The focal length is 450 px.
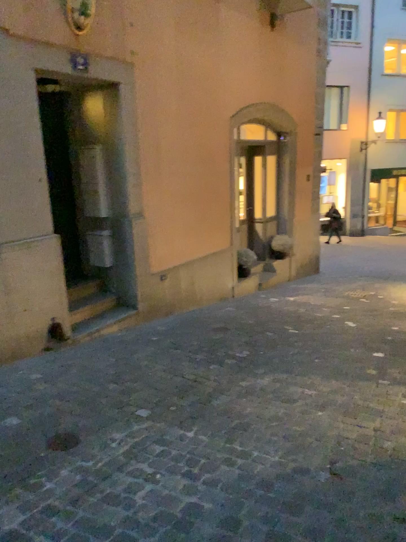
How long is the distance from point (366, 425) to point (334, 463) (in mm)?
551

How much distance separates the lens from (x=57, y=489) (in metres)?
2.17

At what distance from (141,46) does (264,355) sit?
3.39 meters

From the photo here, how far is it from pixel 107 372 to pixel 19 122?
7.02ft

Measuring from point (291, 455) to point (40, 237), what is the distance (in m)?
2.71

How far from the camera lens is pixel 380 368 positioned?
3.88 metres

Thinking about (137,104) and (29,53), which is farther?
(137,104)

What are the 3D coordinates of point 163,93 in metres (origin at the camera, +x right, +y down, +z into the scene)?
(-0.43, -1.90, 4.95)

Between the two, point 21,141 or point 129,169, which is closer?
point 21,141

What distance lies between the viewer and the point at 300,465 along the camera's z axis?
2375mm

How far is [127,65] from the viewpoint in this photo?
15.0 ft

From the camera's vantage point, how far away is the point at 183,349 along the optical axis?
4266mm

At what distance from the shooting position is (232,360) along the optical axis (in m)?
4.06

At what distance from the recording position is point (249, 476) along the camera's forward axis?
2.28 meters

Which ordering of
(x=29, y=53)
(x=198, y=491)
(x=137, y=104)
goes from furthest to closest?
1. (x=137, y=104)
2. (x=29, y=53)
3. (x=198, y=491)

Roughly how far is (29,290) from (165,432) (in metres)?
1.85

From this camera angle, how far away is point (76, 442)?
2.58 m

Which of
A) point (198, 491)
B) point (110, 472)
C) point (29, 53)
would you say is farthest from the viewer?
point (29, 53)

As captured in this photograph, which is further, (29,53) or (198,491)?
(29,53)

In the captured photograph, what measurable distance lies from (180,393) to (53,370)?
1.08 metres

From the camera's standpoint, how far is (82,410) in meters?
2.96

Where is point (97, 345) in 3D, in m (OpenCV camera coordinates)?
(-1.00, 0.76, 4.24)

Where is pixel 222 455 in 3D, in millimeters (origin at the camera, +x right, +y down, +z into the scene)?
(110, 1053, 2477)
